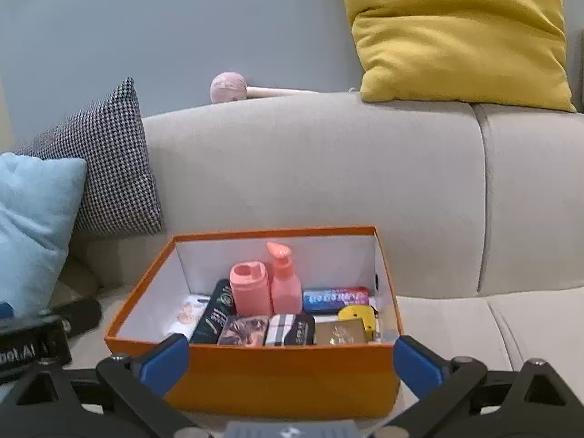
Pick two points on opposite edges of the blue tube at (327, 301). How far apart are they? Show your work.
Real size ≈ 9.3 cm
Endpoints: (303, 303), (369, 299)
Size in pixels = sqrt((369 - 303)^2 + (303 - 299)^2) = 66 px
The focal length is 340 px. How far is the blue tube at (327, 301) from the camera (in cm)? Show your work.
Distance from the camera = focal length * real size / size in pixels = 340 * 9.3 / 66 = 47.9 cm
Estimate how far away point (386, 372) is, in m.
0.284
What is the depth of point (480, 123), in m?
0.387
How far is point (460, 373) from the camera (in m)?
0.078
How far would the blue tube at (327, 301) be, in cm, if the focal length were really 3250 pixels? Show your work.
Distance from the camera = focal length * real size / size in pixels = 3250 * 9.3 / 66 = 458.0 cm
